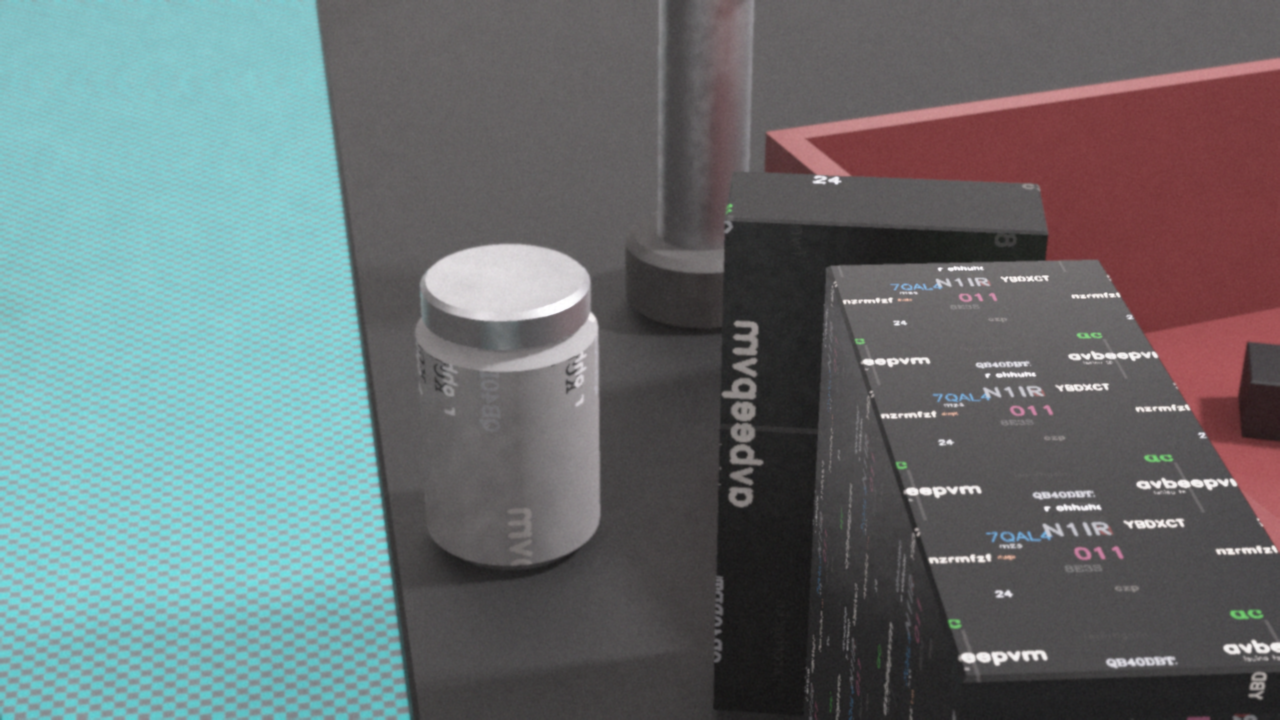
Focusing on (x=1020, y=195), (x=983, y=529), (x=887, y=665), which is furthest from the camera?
(x=1020, y=195)

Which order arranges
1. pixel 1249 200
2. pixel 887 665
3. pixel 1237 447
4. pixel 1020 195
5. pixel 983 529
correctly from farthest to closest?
1. pixel 1249 200
2. pixel 1237 447
3. pixel 1020 195
4. pixel 887 665
5. pixel 983 529

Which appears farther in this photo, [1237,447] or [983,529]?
[1237,447]

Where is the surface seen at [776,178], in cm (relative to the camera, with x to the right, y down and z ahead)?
(4.1, -5.4, 58.5)

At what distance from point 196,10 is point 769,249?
141.44 inches

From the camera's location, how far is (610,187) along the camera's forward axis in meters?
1.026

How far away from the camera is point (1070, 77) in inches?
46.29

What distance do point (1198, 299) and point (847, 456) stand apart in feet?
1.648

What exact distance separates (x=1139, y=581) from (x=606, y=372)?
525 millimetres

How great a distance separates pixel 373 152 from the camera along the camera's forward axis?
3.506 ft

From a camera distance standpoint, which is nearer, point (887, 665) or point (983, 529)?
point (983, 529)

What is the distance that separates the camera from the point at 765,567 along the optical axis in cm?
61.3

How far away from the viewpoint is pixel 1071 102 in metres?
0.803

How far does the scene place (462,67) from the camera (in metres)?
1.190

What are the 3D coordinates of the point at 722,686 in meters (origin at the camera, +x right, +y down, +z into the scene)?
(0.027, 0.106, 0.636)

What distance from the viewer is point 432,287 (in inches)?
26.77

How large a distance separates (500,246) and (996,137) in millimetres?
219

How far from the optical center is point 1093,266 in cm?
44.2

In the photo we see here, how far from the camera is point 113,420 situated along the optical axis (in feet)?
8.188

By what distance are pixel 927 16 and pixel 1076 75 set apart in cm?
13.5

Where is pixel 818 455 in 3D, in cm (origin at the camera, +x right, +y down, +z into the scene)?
(4.2, 2.3, 46.4)

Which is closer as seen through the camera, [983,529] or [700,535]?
[983,529]

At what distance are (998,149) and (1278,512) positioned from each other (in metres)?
0.181
